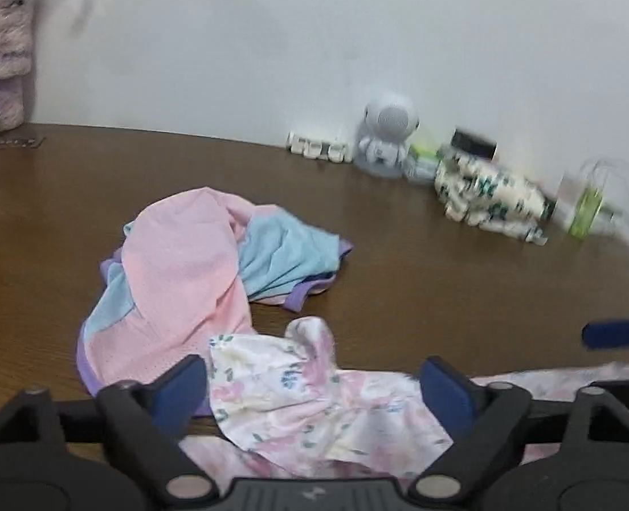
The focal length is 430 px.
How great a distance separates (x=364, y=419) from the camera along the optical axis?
8.01 inches

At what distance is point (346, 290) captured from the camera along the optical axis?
35.1 centimetres

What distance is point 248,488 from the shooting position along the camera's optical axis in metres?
0.056

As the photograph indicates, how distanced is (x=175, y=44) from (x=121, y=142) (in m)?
0.189

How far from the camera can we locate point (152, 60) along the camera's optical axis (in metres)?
0.619

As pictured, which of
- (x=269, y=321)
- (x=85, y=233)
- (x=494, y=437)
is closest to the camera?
(x=494, y=437)

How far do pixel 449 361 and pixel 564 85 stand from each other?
0.670 metres

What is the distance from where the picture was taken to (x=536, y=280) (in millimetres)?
447

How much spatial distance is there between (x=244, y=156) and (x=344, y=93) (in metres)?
0.205

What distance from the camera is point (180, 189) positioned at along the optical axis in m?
0.467

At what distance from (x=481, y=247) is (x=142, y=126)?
57.3cm

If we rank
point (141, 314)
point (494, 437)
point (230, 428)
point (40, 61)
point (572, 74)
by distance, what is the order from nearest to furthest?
point (494, 437) → point (230, 428) → point (141, 314) → point (40, 61) → point (572, 74)

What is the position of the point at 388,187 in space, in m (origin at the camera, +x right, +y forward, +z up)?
(0.110, 0.616, 0.101)

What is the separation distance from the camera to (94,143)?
56.4 centimetres

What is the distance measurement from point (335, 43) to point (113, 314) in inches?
22.21

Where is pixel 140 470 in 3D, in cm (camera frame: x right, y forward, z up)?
(-3.0, 6.2, -3.7)

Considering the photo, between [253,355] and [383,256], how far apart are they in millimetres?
228

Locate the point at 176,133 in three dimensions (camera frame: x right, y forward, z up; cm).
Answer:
(-22.9, 66.2, 20.4)

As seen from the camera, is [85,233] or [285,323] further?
[85,233]

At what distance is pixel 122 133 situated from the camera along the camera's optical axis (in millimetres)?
628

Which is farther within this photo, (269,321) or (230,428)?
(269,321)

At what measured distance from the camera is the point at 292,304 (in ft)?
0.991
